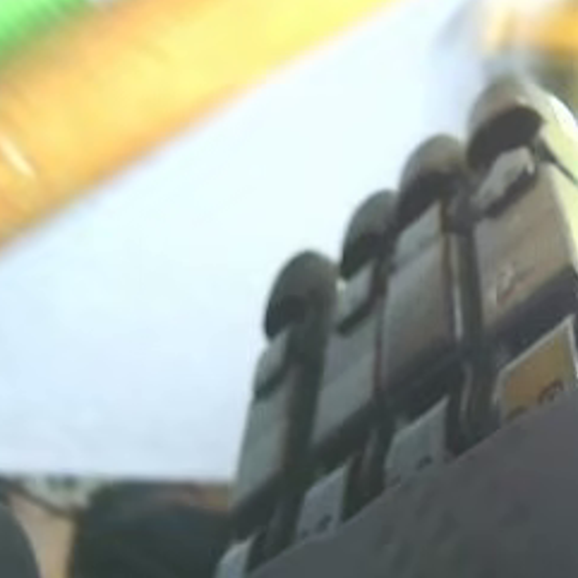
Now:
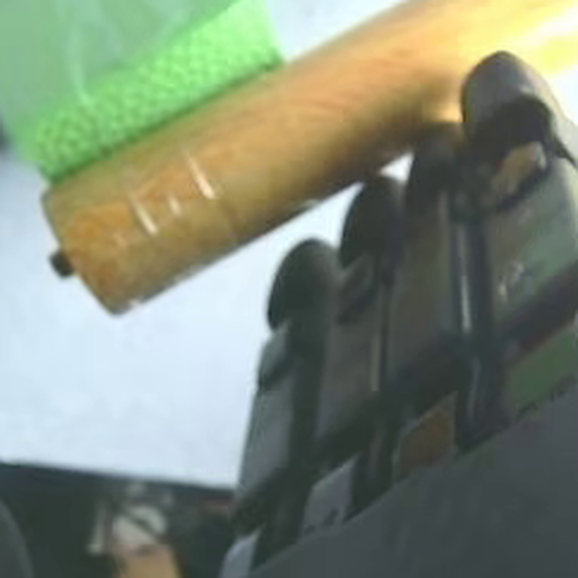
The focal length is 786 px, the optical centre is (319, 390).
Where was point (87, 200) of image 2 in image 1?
out of view
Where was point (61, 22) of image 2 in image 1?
out of view
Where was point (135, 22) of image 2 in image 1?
out of view
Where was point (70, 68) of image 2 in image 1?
out of view
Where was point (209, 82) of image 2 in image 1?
[3, 27]
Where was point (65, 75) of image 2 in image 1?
out of view
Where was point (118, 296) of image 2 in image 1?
out of view
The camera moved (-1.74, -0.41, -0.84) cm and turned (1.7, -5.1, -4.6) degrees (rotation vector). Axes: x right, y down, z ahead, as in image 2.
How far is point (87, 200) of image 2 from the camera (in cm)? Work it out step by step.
Match in image 1: out of view, so can't triangulate
Depth by eye ≈ 15.6 cm
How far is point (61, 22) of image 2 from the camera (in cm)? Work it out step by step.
Match in image 1: out of view, so can't triangulate
Depth by eye ≈ 16.0 cm
